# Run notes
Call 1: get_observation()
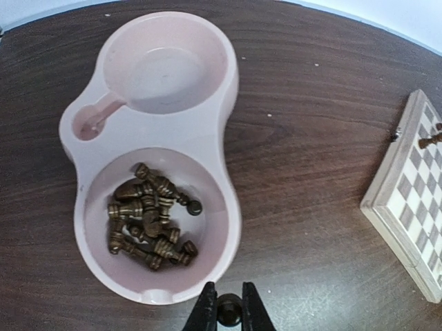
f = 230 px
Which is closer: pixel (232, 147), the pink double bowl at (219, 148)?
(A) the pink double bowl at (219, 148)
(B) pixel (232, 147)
(A)
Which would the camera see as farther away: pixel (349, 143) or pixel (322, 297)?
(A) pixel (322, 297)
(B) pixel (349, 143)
(B)
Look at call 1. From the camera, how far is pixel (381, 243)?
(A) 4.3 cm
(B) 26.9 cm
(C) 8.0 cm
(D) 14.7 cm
(B)
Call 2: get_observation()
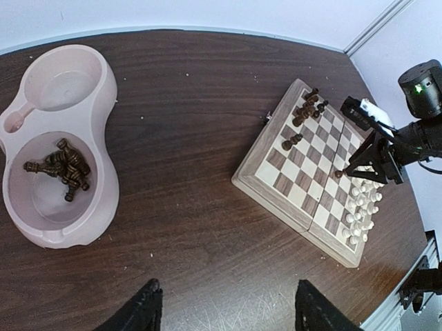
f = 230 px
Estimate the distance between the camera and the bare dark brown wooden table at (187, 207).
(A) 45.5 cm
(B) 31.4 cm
(B)
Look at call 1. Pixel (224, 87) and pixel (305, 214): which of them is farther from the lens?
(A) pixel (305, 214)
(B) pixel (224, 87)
(A)
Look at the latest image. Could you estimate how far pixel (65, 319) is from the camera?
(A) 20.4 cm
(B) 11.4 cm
(A)
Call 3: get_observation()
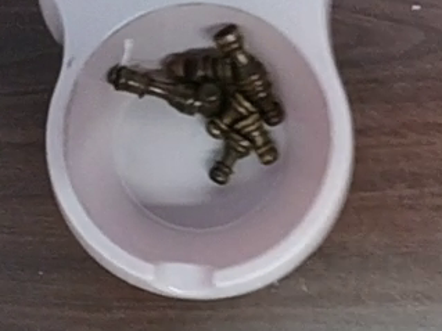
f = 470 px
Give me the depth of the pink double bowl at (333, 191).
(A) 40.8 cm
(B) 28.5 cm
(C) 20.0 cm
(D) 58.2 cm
(C)
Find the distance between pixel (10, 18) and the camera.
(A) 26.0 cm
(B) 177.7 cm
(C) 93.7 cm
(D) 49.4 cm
(A)
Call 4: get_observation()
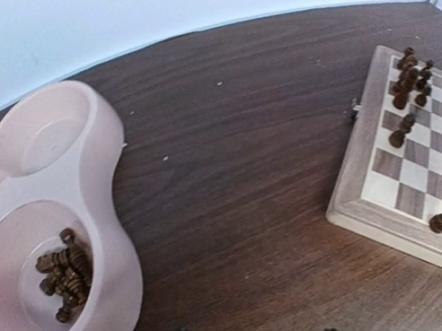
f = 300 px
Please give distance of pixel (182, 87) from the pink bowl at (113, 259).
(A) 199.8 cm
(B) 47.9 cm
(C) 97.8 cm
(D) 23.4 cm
(D)
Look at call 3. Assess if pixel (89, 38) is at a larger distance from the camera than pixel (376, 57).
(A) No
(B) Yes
(A)
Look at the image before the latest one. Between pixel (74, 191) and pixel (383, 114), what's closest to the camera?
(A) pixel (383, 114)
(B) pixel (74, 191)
(B)
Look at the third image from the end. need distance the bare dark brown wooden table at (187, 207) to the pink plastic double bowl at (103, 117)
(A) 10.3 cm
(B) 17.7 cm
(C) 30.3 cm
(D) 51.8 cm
(B)
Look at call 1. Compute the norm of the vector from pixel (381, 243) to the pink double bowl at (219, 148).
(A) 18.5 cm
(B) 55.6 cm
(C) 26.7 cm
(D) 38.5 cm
(C)
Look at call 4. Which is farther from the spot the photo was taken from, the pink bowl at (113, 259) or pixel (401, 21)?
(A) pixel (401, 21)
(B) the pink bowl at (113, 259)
(A)
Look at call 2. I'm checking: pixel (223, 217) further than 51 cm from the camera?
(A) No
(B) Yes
(A)
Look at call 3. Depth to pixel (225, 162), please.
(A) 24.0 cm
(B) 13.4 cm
(A)
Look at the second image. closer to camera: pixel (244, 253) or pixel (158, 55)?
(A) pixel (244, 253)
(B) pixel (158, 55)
(A)
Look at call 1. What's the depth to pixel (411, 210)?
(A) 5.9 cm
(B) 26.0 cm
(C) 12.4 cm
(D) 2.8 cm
(B)
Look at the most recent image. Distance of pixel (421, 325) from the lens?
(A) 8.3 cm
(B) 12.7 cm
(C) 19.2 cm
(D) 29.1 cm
(C)
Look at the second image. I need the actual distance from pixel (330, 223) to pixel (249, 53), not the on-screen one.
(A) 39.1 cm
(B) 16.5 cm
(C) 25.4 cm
(A)
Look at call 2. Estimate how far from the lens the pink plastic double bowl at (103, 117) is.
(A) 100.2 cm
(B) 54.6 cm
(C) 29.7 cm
(C)
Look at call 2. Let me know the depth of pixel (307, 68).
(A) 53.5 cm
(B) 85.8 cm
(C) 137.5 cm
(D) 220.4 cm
(A)
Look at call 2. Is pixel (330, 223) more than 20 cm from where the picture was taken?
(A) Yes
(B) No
(A)
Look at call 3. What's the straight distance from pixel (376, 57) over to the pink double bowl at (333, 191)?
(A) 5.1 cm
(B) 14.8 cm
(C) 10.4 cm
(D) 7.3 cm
(C)
